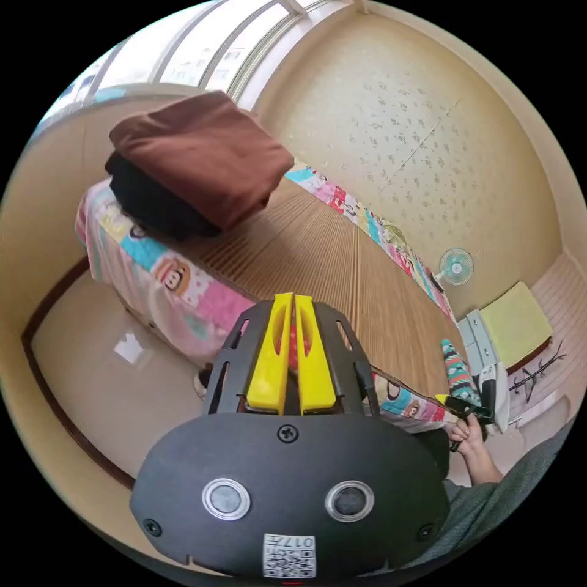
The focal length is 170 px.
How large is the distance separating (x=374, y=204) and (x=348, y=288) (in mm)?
1836

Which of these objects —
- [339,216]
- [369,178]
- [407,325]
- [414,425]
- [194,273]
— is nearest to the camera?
[194,273]

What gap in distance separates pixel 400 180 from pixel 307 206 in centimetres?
160.4

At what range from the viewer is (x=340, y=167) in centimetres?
168.5

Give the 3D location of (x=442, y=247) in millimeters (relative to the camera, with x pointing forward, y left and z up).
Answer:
(1813, -2027, 726)

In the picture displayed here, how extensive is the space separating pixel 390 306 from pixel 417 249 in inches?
73.30

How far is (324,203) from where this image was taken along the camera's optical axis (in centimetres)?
113.0

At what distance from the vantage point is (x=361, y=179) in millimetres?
1701

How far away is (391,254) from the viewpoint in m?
1.34

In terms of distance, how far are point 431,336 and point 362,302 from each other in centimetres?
68.2

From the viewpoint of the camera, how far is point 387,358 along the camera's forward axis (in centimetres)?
55.0

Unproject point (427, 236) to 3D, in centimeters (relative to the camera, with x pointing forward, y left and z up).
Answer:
(181.5, -175.7, 85.5)

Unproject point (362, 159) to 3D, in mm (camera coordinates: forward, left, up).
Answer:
(1541, -778, 1665)

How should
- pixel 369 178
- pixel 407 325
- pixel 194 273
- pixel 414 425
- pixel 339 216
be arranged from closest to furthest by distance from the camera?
pixel 194 273 → pixel 414 425 → pixel 407 325 → pixel 339 216 → pixel 369 178

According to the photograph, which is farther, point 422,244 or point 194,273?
point 422,244

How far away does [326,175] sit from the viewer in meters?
1.79

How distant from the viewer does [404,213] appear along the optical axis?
1770 millimetres

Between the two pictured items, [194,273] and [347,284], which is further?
[347,284]

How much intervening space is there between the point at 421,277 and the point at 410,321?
42.31 inches

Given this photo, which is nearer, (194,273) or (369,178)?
(194,273)

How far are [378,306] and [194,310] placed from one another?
2.231 feet

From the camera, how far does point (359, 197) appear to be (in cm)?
185.0

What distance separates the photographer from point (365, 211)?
174.8cm
